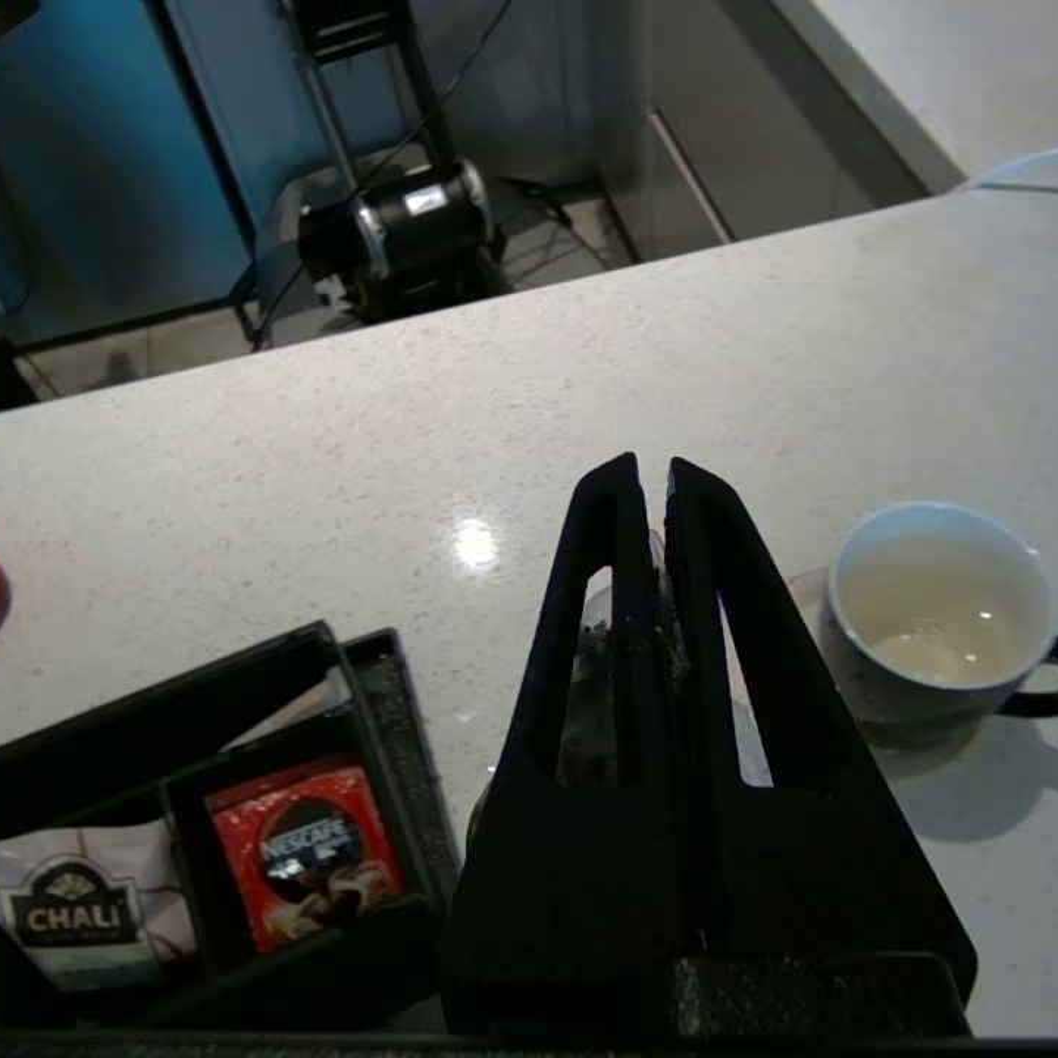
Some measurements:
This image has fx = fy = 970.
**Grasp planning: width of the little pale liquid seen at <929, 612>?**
8 centimeters.

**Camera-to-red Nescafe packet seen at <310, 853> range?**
40 centimeters.

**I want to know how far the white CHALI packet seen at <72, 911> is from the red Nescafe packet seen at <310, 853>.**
9 centimeters.

